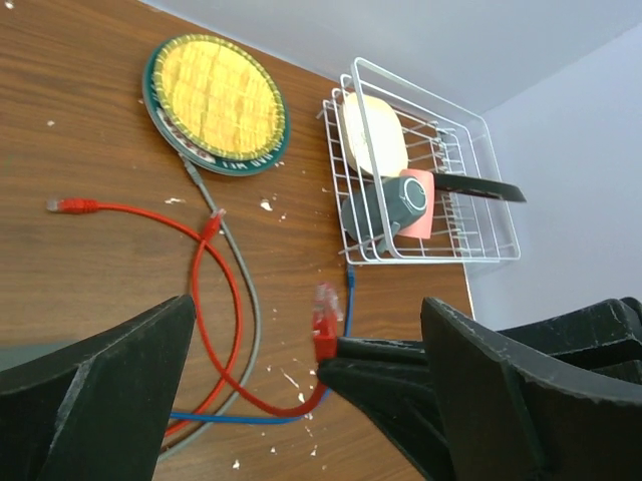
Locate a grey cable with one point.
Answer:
(255,300)

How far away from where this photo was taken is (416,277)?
70.5 cm

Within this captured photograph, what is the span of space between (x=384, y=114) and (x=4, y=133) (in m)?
0.522

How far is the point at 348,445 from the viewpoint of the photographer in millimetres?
523

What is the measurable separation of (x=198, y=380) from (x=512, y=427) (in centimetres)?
40.9

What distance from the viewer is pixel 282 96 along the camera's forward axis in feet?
1.878

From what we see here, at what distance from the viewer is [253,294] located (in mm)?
492

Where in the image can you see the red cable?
(150, 211)

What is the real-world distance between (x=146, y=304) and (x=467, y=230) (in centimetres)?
66.2

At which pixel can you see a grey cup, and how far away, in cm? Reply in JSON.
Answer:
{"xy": [376, 210], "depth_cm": 55.2}

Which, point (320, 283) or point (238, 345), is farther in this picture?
point (320, 283)

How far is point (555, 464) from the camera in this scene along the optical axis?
0.064 m

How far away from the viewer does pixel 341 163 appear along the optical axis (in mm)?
658

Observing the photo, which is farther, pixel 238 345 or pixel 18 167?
pixel 238 345

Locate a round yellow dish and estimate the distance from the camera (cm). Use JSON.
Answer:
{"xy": [214, 105], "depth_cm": 51.0}

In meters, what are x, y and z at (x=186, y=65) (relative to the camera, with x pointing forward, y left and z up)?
(0.493, 0.180, 0.227)

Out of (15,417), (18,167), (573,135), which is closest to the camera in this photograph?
(15,417)

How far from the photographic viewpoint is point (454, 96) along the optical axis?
31.74 inches

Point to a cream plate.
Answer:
(376, 130)

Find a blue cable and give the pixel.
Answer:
(251,420)

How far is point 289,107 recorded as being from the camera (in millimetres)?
622

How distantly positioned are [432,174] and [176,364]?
587 mm

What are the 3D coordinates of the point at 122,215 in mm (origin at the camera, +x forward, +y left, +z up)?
(425, 224, 30)
